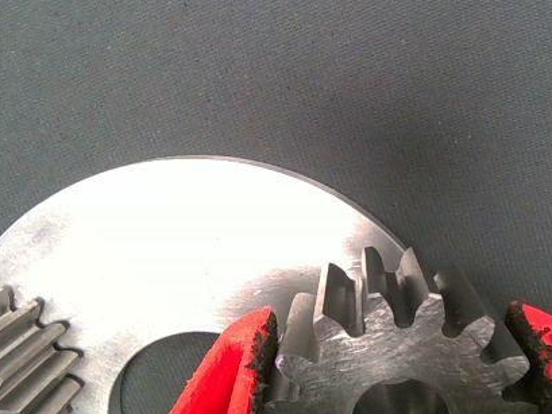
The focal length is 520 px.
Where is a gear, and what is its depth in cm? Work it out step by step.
Position in the image: (397, 366)
Opposite edges: (273, 382), (513, 382)
Size in pixels = 513 - 273 = 240 px
Real size ≈ 3.6 cm
Depth = focal length · real size / size in pixels = 520 · 3.6 / 240 = 7.8 cm
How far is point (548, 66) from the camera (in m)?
0.127
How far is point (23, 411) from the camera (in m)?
0.110
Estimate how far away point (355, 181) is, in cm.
13.1
